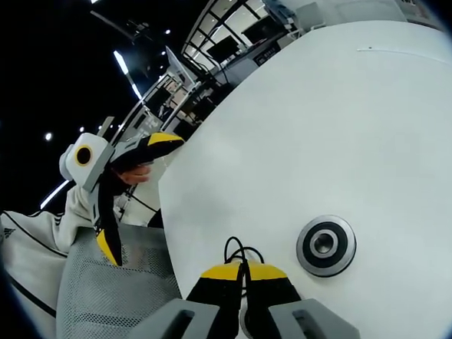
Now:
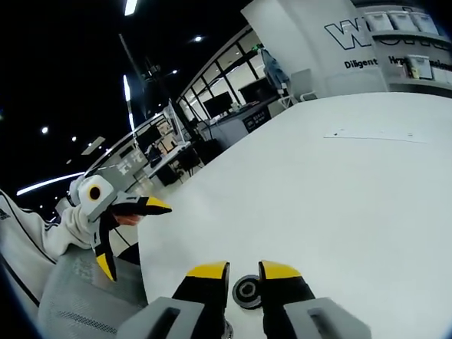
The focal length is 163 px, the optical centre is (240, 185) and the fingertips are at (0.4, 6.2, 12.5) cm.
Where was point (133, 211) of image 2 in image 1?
[137, 160]
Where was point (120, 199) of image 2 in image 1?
[119, 152]
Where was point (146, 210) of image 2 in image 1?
[151, 152]
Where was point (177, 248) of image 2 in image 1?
[201, 197]
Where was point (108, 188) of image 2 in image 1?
[101, 143]
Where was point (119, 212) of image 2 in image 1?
[122, 168]
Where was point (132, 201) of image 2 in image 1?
[131, 148]
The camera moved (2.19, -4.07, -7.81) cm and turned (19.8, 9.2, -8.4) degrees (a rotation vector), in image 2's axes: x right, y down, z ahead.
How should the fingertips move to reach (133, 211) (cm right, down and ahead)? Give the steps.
In image 1: (137, 160)
Lens distortion: too large to triangulate
Estimated depth ~ 24.5 cm
Right of the camera ~ -19.2 cm
Down from the camera ~ 4.7 cm
From the fingertips = (right, down, depth) - fingertips = (-19.2, 4.7, 24.5) - (0.4, 6.2, 12.5) = (-19.6, -1.5, 12.0) cm
Would the fingertips close on that exact spot? no
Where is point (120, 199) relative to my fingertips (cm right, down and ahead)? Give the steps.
In image 1: (119, 152)
Lens distortion: too large to triangulate
Estimated depth ~ 24.1 cm
Right of the camera ~ -22.2 cm
Down from the camera ~ 2.7 cm
From the fingertips = (right, down, depth) - fingertips = (-22.2, 2.7, 24.1) - (0.4, 6.2, 12.5) = (-22.6, -3.5, 11.6) cm
Would the fingertips close on that exact spot? no
